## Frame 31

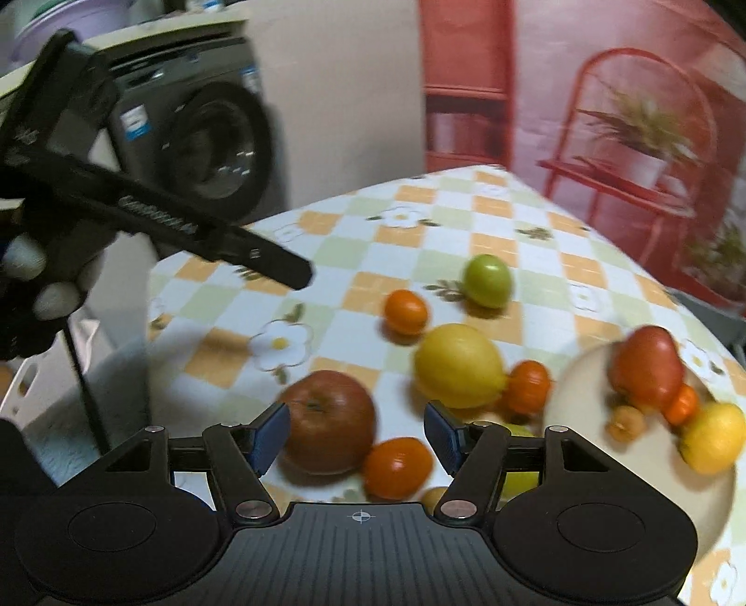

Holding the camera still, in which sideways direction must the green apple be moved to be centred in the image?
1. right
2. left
2.
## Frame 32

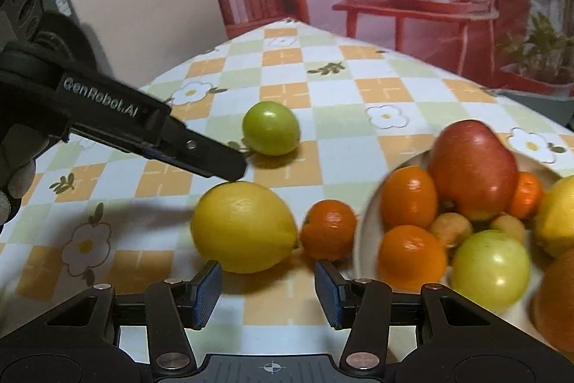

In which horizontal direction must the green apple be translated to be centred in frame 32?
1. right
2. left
2.
